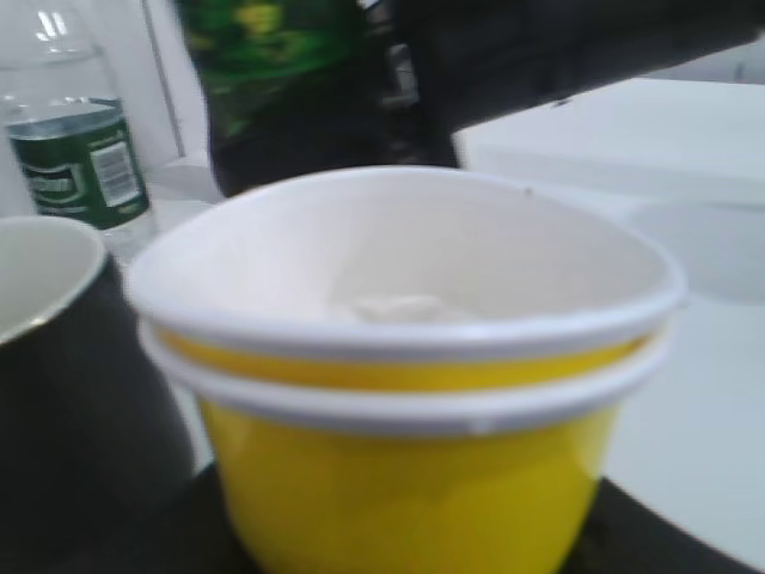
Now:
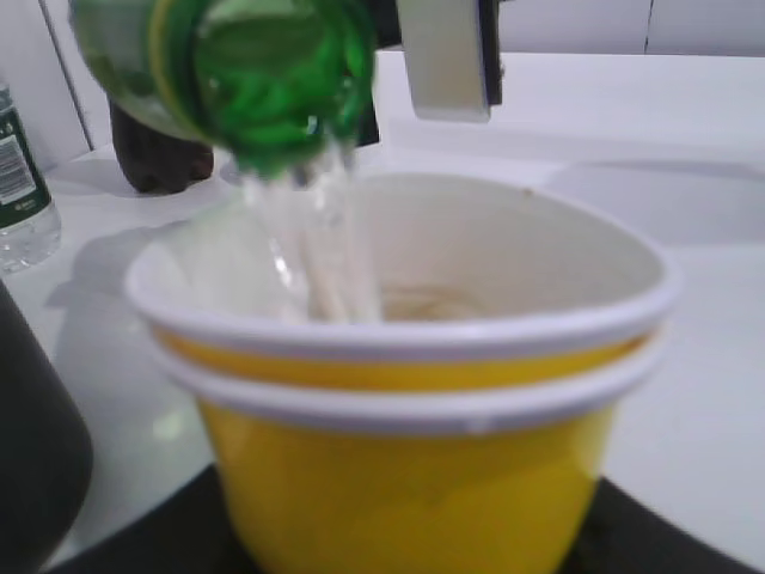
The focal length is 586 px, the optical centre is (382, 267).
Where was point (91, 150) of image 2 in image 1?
[181, 156]
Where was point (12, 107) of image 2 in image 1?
[122, 115]
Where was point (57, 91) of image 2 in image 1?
[155, 98]
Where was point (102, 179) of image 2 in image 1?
[191, 185]
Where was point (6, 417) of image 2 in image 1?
[125, 423]
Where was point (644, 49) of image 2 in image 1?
[736, 77]
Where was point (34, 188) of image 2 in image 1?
[136, 193]
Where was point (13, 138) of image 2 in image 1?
[122, 144]
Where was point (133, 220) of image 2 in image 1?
hidden
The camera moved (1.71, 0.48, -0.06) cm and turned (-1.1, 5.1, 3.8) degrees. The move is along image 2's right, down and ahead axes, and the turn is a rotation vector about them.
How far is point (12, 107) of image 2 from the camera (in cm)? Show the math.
Same point in image 1: (122, 115)
Lens distortion: small
Without the rotation = (122, 115) rotated by (1.1, -5.1, -3.8) degrees = (45, 116)
Shift in x = 45 - 12 = 33 px
Pixels from centre = 45 - 382 = -337 px
Depth = (focal length · move right - pixels from centre · move ahead) / shift = (586 · 1.71 - (-337) · (-0.06)) / 33 = (1002.06 - 20.22) / 33 = 981.84 / 33 = 29.8 cm
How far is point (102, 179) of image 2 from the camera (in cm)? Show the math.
Same point in image 1: (191, 185)
Lens distortion: small
Without the rotation = (191, 185) rotated by (1.1, -5.1, -3.8) degrees = (125, 186)
Shift in x = 125 - 102 = 23 px
Pixels from centre = 125 - 382 = -257 px
Depth = (focal length · move right - pixels from centre · move ahead) / shift = (586 · 1.71 - (-257) · (-0.06)) / 23 = (1002.06 - 15.42) / 23 = 986.64 / 23 = 42.9 cm
